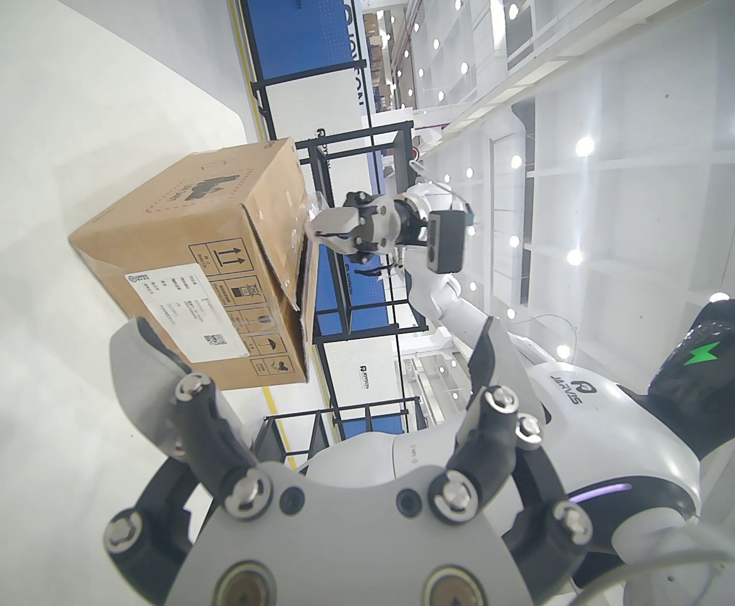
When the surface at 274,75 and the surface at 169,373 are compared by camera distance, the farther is the surface at 274,75.
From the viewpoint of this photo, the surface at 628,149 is 293 centimeters away.
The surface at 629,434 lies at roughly 35 centimeters from the camera.
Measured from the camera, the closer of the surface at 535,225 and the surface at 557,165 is the surface at 557,165.
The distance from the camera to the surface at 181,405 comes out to 7 centimeters.
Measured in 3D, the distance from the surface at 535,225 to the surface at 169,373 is 548 centimeters.
